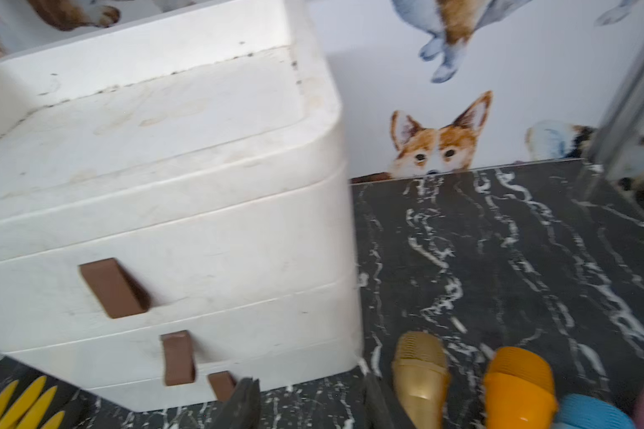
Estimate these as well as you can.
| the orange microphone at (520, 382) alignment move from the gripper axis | right 16.2 cm and down 11.5 cm |
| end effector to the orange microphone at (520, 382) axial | 9.1 cm |
